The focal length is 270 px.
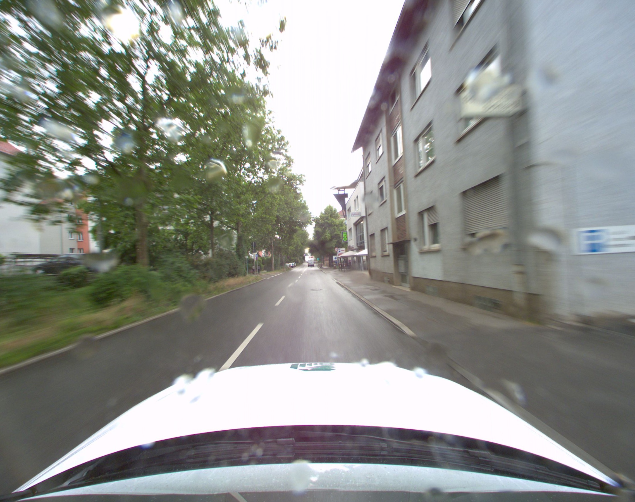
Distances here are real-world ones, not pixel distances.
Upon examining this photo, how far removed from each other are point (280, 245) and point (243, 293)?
123ft

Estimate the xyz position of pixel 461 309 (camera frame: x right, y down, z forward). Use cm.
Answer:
(375, 152, 717)

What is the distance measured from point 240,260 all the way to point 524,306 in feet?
64.1

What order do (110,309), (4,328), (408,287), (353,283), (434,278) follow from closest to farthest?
(4,328) < (110,309) < (434,278) < (408,287) < (353,283)

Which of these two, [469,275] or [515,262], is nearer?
[515,262]

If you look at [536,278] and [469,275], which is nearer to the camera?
[536,278]

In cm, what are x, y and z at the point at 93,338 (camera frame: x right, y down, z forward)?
(-473, 181, 550)

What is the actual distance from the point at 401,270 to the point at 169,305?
10.7 m

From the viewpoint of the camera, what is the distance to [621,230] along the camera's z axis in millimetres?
5525

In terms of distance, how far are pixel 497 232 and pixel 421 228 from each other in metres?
3.96

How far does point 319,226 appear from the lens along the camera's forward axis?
6255cm

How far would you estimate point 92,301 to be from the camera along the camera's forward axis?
7720 mm

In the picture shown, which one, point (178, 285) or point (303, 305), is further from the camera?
point (178, 285)

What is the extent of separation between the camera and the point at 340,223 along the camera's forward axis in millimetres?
63041

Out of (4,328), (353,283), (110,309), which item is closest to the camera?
(4,328)

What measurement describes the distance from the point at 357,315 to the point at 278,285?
11155mm

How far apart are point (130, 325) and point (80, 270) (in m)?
10.7

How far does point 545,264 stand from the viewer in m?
5.41

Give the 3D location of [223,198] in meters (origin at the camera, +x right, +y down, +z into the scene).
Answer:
(-5.07, -2.74, 14.43)

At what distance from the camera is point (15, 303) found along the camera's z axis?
5257 millimetres

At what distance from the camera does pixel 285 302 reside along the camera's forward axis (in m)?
10.3

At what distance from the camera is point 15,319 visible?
5758 mm

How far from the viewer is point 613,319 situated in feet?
17.1
